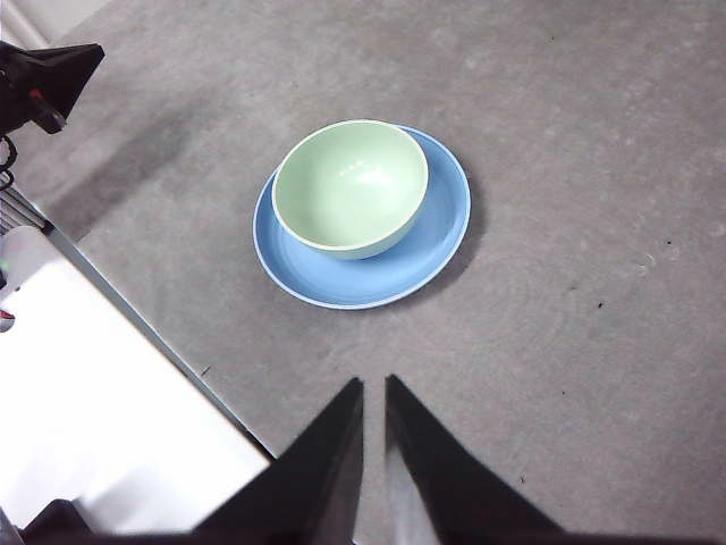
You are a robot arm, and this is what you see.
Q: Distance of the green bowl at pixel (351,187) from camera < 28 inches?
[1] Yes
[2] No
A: 1
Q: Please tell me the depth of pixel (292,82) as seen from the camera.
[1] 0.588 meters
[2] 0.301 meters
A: 1
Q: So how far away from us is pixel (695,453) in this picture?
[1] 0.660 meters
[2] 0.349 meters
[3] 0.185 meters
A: 2
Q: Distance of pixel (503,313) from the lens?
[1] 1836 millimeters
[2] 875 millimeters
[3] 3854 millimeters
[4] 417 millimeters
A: 4
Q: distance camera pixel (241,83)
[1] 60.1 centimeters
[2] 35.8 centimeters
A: 1
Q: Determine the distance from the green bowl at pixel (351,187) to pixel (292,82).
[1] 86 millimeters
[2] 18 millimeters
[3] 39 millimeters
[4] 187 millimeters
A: 4
